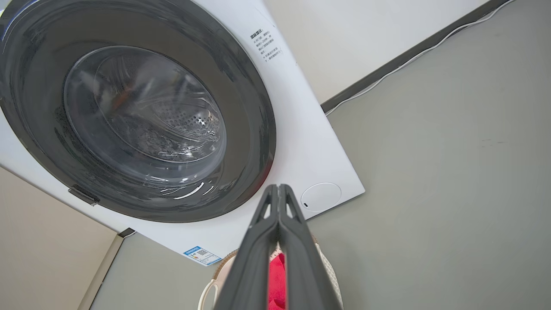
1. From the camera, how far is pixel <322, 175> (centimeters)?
54.5 cm
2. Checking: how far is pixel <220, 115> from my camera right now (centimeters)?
40.3 cm
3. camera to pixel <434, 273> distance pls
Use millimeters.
409 mm
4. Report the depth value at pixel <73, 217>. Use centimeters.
134.7 cm
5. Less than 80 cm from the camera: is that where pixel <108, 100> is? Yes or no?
yes
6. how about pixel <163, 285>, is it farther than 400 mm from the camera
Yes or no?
yes
